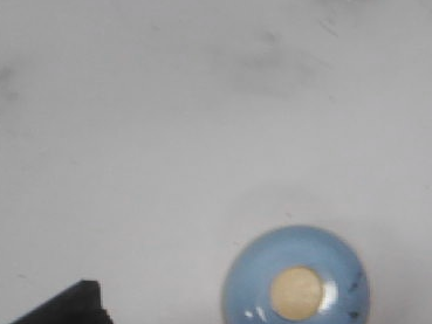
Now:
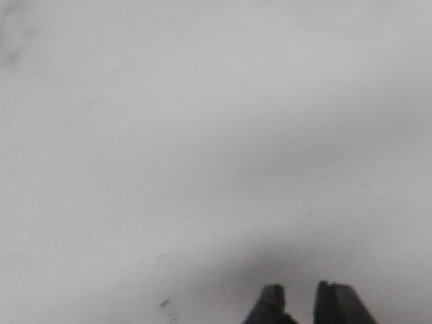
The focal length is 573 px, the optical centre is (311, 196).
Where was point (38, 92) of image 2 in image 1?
[11, 142]
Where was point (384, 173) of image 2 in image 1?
[311, 203]
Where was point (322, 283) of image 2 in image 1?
moved
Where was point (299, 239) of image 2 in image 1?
[236, 261]
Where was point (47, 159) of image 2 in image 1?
[13, 197]
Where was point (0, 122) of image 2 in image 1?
out of view
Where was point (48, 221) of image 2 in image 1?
[7, 251]
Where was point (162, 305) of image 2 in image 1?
out of view
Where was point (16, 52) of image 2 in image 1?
out of view
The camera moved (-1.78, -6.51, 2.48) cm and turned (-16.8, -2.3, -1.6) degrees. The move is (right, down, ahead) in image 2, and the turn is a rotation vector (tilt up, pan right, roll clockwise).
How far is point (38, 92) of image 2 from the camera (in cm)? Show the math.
In image 1: (11, 142)
Lens distortion: small
With the camera's turn undone = (11, 142) rotated by (16.8, 2.3, 1.6) degrees = (22, -43)
Shift in y = -43 - 92 = -135 px
Pixels from centre = -43 - 196 = -239 px
Depth = (focal length · move down - pixels from centre · move ahead) / shift = (573 · (-6.51) - (-239) · 2.48) / (-135) = (-3730.23 - (-592.72)) / (-135) = -3137.51 / (-135) = 23.2 cm
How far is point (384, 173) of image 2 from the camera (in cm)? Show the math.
In image 1: (311, 203)
Lens distortion: small
With the camera's turn undone = (311, 203) rotated by (16.8, 2.3, 1.6) degrees = (337, 31)
Shift in y = 31 - 173 = -142 px
Pixels from centre = 31 - 196 = -165 px
Depth = (focal length · move down - pixels from centre · move ahead) / shift = (573 · (-6.51) - (-165) · 2.48) / (-142) = (-3730.23 - (-409.2)) / (-142) = -3321.03 / (-142) = 23.4 cm
